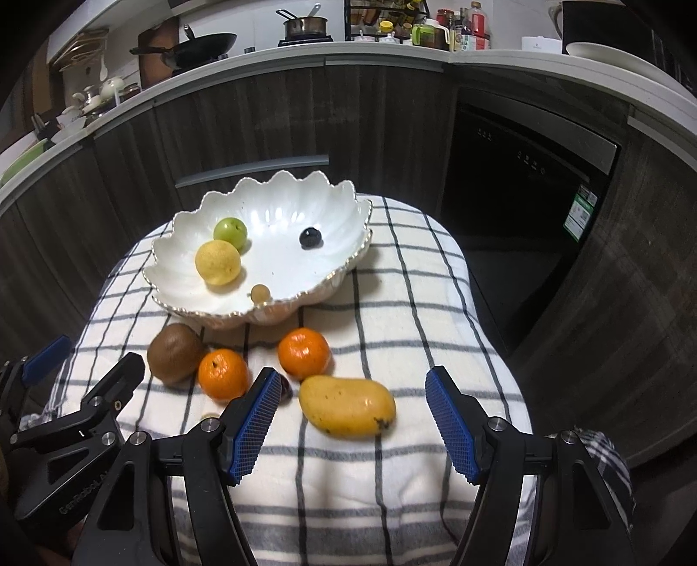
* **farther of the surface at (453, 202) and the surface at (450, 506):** The surface at (453, 202).
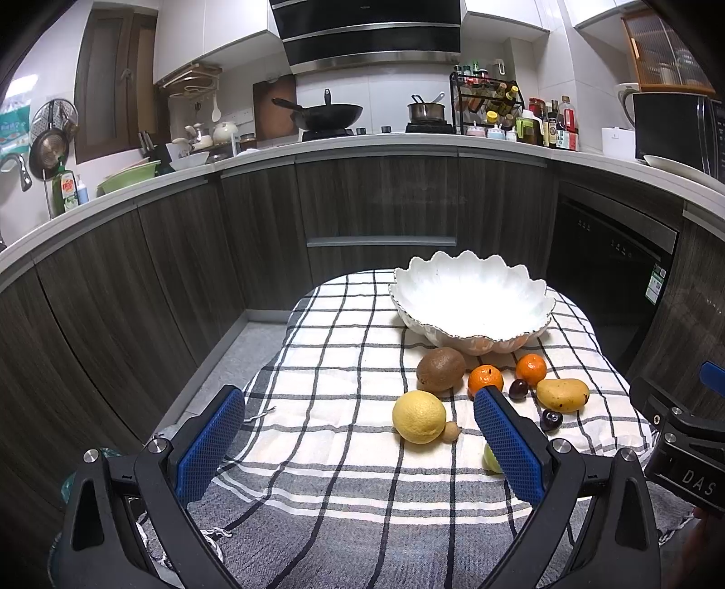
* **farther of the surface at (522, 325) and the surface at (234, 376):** The surface at (234, 376).
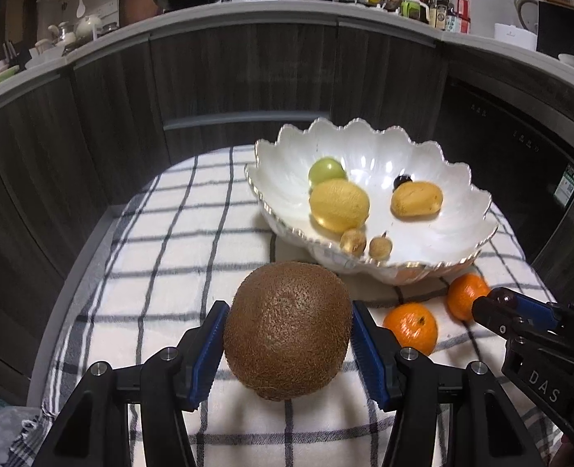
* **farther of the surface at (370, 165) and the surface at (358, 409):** The surface at (370, 165).
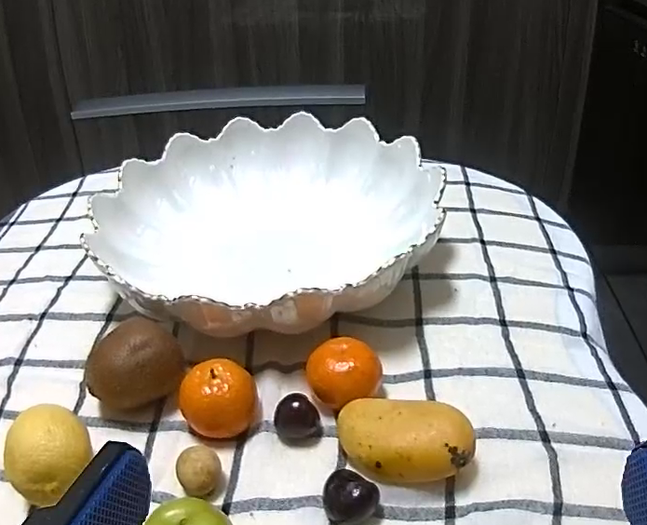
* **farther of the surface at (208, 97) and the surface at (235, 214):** The surface at (208, 97).
